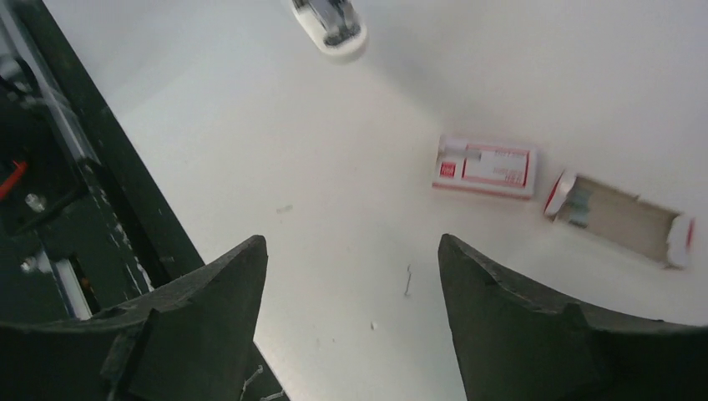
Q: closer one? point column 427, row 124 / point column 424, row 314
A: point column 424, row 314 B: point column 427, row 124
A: A
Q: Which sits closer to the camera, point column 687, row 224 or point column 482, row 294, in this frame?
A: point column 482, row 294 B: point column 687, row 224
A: A
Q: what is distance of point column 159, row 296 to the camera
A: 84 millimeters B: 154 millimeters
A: A
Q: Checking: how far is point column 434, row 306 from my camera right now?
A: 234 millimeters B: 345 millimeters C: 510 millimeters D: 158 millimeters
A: A
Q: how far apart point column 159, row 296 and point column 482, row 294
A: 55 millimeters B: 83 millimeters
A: B
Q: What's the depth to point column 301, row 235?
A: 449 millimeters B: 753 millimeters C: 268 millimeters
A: C
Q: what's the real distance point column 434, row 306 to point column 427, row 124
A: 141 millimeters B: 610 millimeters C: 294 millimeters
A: A
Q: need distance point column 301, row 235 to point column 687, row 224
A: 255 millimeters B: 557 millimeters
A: A
